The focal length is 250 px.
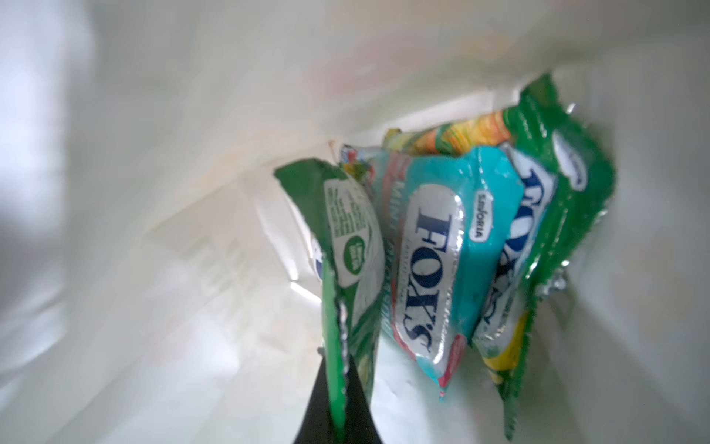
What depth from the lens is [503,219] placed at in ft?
0.345

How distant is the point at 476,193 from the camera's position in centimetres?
10.4

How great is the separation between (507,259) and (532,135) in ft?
0.165

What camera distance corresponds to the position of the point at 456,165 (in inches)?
4.23

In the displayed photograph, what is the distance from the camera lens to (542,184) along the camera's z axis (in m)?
0.102

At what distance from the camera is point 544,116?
10.1 cm

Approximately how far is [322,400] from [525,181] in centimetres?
11.0

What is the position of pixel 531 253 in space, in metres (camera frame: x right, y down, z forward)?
(0.085, 0.013, 0.110)

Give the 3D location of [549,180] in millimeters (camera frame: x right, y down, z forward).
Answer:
(86, -16, 101)

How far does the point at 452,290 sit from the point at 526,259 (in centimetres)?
3.5

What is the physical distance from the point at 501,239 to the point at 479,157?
0.035 meters

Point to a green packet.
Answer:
(346, 238)

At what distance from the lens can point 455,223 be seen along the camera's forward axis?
109 millimetres

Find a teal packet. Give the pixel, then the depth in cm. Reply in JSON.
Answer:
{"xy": [460, 238], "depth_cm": 10.9}

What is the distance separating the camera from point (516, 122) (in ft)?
0.345

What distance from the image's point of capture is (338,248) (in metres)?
0.082
